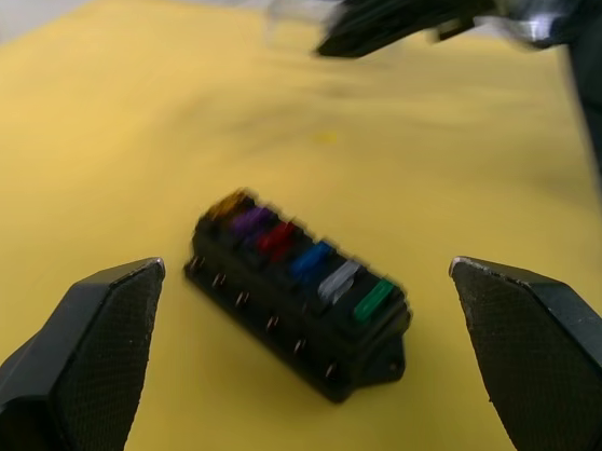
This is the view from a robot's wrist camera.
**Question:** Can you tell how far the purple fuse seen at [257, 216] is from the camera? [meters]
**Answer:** 0.199 m

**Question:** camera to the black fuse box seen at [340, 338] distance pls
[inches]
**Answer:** 6.3 in

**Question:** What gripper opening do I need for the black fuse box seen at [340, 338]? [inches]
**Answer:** 2.0 in

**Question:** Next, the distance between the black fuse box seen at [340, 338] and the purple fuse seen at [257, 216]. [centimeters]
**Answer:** 6.9 cm

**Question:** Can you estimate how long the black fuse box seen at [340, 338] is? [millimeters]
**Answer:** 111 mm

